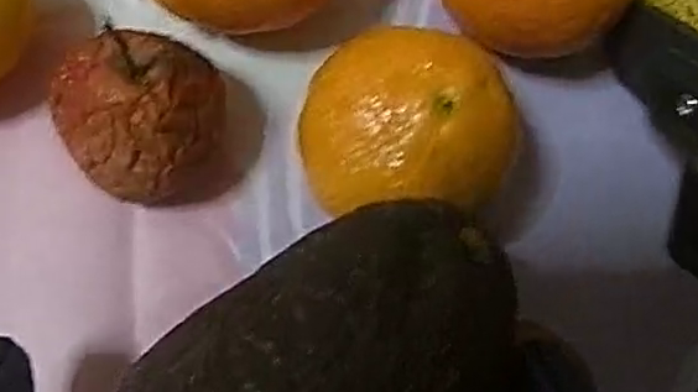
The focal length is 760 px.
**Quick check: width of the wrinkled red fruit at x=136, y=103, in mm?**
Just about 31 millimetres.

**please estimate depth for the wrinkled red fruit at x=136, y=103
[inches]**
It's roughly 5.0 inches from the lens.

